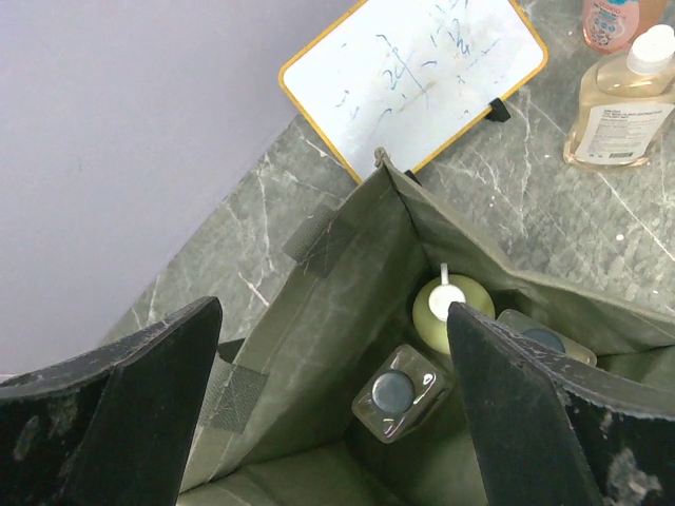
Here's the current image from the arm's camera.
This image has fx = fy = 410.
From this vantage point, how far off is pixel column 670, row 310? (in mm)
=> 429
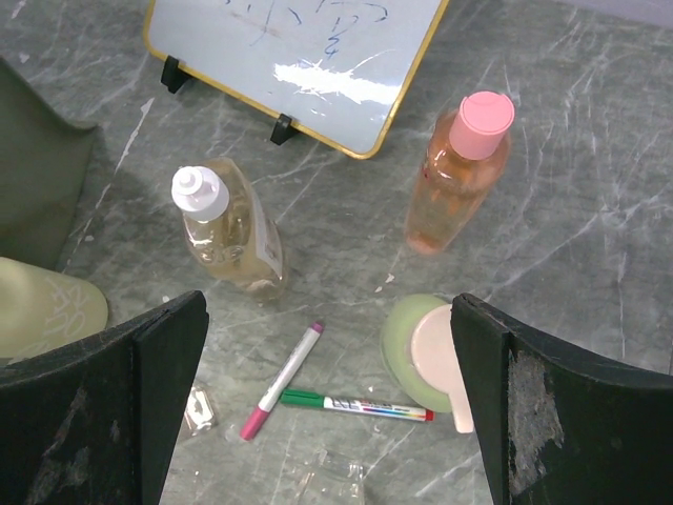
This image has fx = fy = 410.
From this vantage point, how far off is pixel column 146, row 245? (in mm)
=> 433
